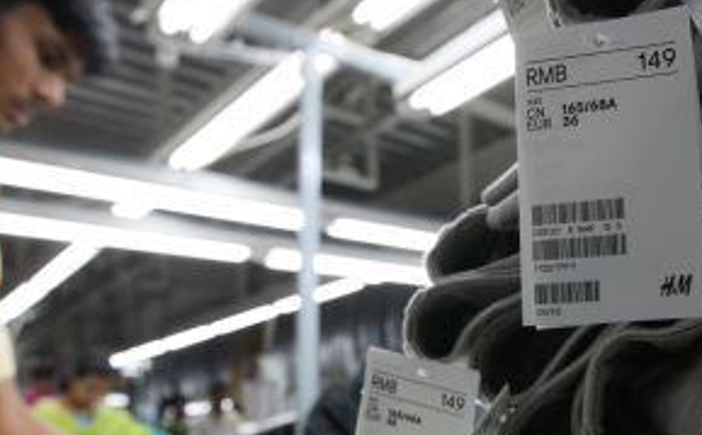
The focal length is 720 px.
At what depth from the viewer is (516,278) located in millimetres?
360

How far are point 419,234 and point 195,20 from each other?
1.57 meters

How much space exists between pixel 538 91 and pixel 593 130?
0.03 metres

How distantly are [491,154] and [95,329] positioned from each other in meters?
8.20

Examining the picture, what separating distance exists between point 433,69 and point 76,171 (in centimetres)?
116

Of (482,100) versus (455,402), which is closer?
(455,402)

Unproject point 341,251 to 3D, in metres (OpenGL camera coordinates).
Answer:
(-0.03, -0.18, -3.79)

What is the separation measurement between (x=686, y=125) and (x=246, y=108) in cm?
214

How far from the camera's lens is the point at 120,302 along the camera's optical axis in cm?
1029

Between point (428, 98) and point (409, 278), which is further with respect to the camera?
point (409, 278)

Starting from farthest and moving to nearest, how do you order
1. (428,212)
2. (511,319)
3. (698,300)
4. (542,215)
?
1. (428,212)
2. (511,319)
3. (542,215)
4. (698,300)

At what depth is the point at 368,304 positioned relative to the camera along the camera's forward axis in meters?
5.64

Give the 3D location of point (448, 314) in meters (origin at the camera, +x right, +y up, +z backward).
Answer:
(0.06, -0.06, -0.42)

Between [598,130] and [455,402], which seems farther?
[455,402]

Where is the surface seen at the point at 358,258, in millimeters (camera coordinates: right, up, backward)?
(60, -219, -3798)

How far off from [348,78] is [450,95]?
2.28m

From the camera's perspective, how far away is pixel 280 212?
2718 mm

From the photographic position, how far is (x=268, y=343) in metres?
8.18

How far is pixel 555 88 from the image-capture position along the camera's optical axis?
32 cm

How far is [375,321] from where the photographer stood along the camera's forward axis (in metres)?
5.36

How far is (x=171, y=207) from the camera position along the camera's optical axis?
106 inches

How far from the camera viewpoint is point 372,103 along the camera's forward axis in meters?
3.92

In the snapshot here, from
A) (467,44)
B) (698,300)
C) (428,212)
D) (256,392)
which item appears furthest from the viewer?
(428,212)
